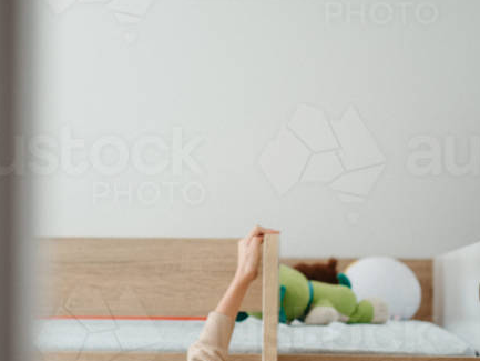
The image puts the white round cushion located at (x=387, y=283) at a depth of 247 centimeters.
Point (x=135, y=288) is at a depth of 226 centimeters.
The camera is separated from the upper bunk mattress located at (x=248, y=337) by 203 centimeters.
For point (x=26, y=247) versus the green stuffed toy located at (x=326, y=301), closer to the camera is point (x=26, y=247).
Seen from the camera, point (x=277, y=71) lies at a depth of 190 centimeters.
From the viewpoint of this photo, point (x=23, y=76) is 82 centimeters away.
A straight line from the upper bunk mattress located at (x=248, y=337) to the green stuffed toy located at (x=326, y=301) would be 35 centimeters long.
